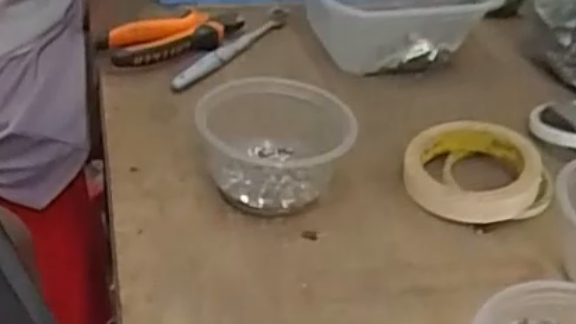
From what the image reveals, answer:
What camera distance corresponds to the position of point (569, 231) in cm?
57.1

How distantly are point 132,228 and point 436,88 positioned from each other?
32.9 cm

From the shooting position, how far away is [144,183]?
24.03 inches

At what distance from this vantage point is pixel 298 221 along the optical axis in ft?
1.907

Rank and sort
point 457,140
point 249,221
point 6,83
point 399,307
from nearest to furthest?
point 399,307
point 249,221
point 457,140
point 6,83

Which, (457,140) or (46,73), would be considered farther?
(46,73)

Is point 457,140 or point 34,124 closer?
point 457,140

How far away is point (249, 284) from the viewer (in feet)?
1.730

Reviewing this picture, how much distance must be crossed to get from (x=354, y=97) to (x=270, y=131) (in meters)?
0.139

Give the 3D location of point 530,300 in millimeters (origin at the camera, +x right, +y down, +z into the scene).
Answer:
(133, 76, 456)

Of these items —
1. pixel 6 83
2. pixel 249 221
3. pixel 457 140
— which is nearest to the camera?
pixel 249 221

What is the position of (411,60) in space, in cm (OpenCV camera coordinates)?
(11.2, -9.2, 74.5)

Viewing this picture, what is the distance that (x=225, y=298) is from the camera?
51.5 cm

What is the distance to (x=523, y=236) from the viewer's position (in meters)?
0.583

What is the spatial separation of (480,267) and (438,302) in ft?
0.149

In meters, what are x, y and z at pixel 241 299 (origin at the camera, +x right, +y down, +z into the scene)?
(-0.030, 0.088, 0.515)

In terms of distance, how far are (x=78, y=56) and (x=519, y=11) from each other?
512 mm

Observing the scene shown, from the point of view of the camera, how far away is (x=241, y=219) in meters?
0.578

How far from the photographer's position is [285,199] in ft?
1.925

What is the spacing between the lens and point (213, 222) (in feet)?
1.888

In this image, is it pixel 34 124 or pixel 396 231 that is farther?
pixel 34 124

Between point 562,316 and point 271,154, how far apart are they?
24.9 cm

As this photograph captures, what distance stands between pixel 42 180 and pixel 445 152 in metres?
0.552
